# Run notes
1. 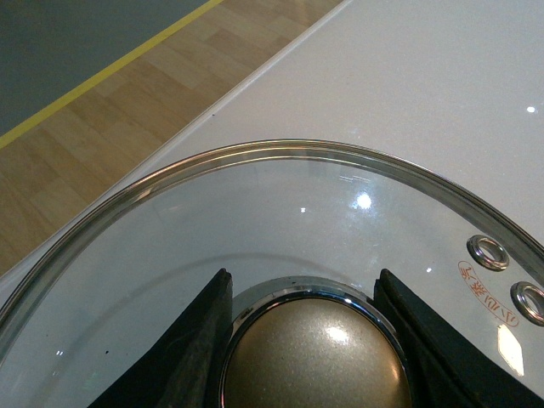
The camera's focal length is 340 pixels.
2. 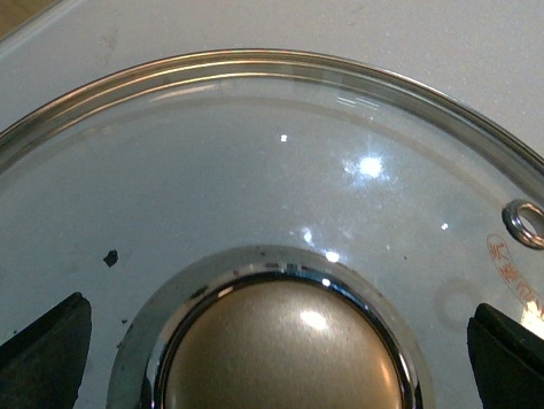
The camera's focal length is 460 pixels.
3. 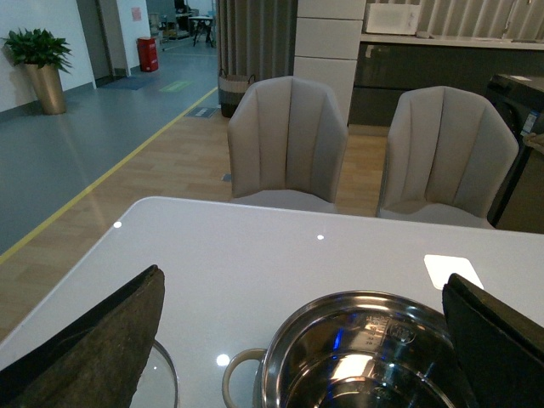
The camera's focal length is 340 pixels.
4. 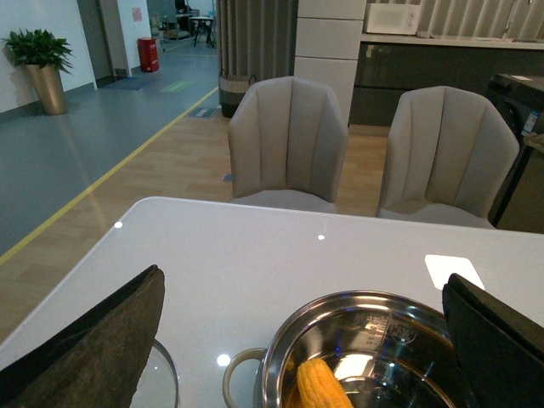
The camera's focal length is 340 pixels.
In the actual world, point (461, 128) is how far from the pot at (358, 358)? roughly 123 cm
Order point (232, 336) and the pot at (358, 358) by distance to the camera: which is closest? Closer: the pot at (358, 358)
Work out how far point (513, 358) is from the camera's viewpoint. Approximately 7 cm.
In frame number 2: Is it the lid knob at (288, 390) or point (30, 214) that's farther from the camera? It would be point (30, 214).
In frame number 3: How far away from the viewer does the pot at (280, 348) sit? It's 34 cm away.
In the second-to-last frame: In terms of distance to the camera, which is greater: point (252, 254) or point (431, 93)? My answer is point (431, 93).
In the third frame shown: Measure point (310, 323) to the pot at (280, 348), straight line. Roughly 4 cm in a straight line.
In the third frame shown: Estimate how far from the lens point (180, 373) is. That's 45 cm.
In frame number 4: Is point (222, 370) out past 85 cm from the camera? No.
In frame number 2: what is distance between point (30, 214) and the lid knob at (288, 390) Roughly 11 cm.
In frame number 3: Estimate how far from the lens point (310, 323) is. Roughly 37 cm.
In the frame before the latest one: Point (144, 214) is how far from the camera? It's about 80 cm away.
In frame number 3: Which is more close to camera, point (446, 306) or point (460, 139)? Point (446, 306) is nearer.
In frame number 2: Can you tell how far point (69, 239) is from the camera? Looks like 15 cm.
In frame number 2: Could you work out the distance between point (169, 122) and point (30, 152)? I get 5 cm.
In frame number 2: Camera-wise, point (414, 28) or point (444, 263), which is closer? Pretty sure it's point (444, 263).
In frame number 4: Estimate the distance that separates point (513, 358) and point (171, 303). Somewhere around 55 cm.
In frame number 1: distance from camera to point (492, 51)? I'd estimate 31 cm.
